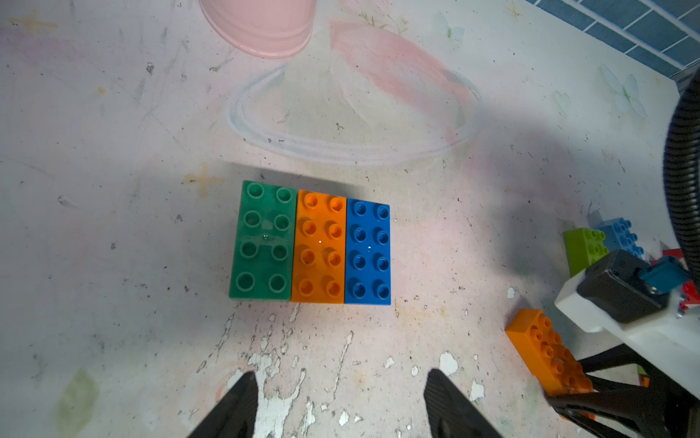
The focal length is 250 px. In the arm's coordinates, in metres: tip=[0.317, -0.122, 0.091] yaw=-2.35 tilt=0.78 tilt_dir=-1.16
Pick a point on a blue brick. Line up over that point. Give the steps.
Blue brick: pixel (368, 254)
Going straight down, the gripper lands at: (300, 340)
Gap right in the image ~ 0.034 m
Gap up in the image ~ 0.053 m
Image right, in the arm's axes = (cos(yaw), sin(yaw)) = (cos(-2.35), sin(-2.35)) = (-0.703, -0.711)
Image up, in the arm's axes = (-sin(yaw), cos(yaw)) = (0.711, -0.703)
Move = gap right * image right + gap up * image up = 0.034 * (-0.703, -0.711) + 0.053 * (0.711, -0.703) = (0.014, -0.061) m
Target = tip + move = (0.317, -0.122) + (0.014, -0.061) = (0.331, -0.183) m
Distance to move = sqrt(0.014**2 + (-0.061)**2) = 0.063 m
Lined up already (within 0.02 m)? 0.063 >= 0.02, so no
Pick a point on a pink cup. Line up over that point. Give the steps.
Pink cup: pixel (268, 28)
Going straight down, the gripper lands at: (300, 340)
Gap right in the image ~ -0.038 m
Gap up in the image ~ 0.213 m
Image right, in the arm's axes = (cos(yaw), sin(yaw)) = (cos(-2.35), sin(-2.35)) = (-0.703, -0.711)
Image up, in the arm's axes = (-sin(yaw), cos(yaw)) = (0.711, -0.703)
Move = gap right * image right + gap up * image up = -0.038 * (-0.703, -0.711) + 0.213 * (0.711, -0.703) = (0.178, -0.123) m
Target = tip + move = (0.317, -0.122) + (0.178, -0.123) = (0.495, -0.245) m
Distance to move = sqrt(0.178**2 + (-0.123)**2) = 0.216 m
Lined up already (within 0.02 m)? 0.216 >= 0.02, so no
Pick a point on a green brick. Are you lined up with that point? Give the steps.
Green brick: pixel (263, 254)
Going straight down, the gripper lands at: (300, 340)
Gap right in the image ~ -0.030 m
Gap up in the image ~ 0.049 m
Image right, in the arm's axes = (cos(yaw), sin(yaw)) = (cos(-2.35), sin(-2.35)) = (-0.703, -0.711)
Image up, in the arm's axes = (-sin(yaw), cos(yaw)) = (0.711, -0.703)
Move = gap right * image right + gap up * image up = -0.030 * (-0.703, -0.711) + 0.049 * (0.711, -0.703) = (0.056, -0.013) m
Target = tip + move = (0.317, -0.122) + (0.056, -0.013) = (0.373, -0.135) m
Distance to move = sqrt(0.056**2 + (-0.013)**2) = 0.057 m
Lined up (within 0.02 m)? 0.057 >= 0.02, so no
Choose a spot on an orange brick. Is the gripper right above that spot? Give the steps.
Orange brick: pixel (322, 210)
Going straight down, the gripper lands at: (300, 340)
Gap right in the image ~ 0.003 m
Gap up in the image ~ 0.077 m
Image right, in the arm's axes = (cos(yaw), sin(yaw)) = (cos(-2.35), sin(-2.35)) = (-0.703, -0.711)
Image up, in the arm's axes = (-sin(yaw), cos(yaw)) = (0.711, -0.703)
Move = gap right * image right + gap up * image up = 0.003 * (-0.703, -0.711) + 0.077 * (0.711, -0.703) = (0.053, -0.056) m
Target = tip + move = (0.317, -0.122) + (0.053, -0.056) = (0.370, -0.178) m
Distance to move = sqrt(0.053**2 + (-0.056)**2) = 0.077 m
Lined up (within 0.02 m)? 0.077 >= 0.02, so no
